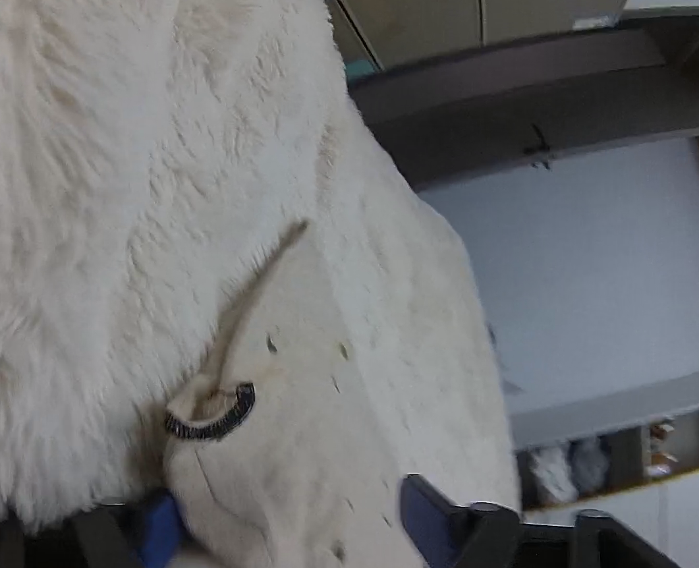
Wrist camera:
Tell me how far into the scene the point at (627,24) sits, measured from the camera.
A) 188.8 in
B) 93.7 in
B

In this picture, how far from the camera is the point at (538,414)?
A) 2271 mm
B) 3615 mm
A

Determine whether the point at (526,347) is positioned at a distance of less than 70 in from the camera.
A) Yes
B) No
B

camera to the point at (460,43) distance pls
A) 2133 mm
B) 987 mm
B

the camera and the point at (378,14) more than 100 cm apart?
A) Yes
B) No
B

